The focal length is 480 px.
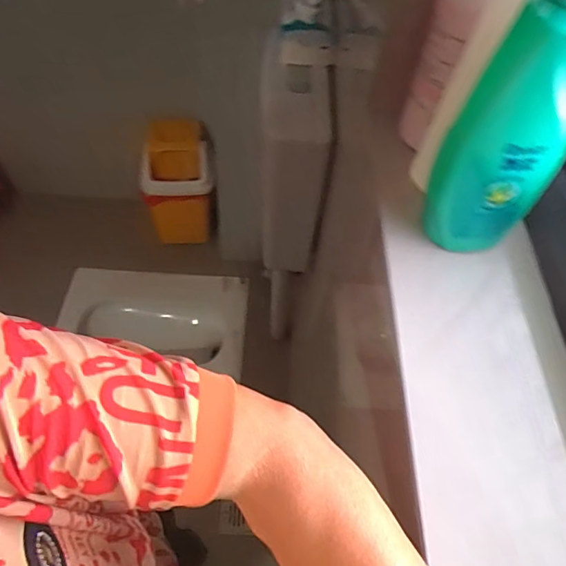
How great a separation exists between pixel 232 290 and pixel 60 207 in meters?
0.70

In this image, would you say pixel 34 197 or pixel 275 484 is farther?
pixel 34 197

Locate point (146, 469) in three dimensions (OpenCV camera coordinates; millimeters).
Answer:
(-63, 86, 224)

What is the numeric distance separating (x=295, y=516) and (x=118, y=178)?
5.008ft

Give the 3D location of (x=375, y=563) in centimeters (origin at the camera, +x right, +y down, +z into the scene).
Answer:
(4.2, 12.7, 21.8)

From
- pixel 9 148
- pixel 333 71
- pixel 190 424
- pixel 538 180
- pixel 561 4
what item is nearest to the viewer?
pixel 190 424

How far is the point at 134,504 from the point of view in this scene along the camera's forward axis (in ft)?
0.75

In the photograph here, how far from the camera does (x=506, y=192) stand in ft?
1.13

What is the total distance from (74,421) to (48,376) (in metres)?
0.02

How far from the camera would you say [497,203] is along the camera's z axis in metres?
0.35

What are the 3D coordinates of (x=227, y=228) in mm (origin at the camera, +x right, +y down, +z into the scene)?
(-190, -188, 1651)

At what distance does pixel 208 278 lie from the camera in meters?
1.63

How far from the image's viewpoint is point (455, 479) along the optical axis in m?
0.56

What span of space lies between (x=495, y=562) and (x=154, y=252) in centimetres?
148.9

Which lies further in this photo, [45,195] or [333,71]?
[45,195]

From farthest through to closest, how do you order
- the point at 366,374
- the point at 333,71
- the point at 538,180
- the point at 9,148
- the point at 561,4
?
the point at 9,148 > the point at 366,374 > the point at 333,71 > the point at 538,180 > the point at 561,4

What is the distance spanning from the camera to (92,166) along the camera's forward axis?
5.179 feet

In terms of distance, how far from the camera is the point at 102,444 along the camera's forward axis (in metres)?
0.21

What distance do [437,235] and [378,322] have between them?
0.97m

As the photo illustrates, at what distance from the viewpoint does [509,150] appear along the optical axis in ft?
1.03

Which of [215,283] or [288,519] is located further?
[215,283]

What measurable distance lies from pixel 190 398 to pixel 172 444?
23 millimetres

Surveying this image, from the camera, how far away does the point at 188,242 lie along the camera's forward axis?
172.0 cm
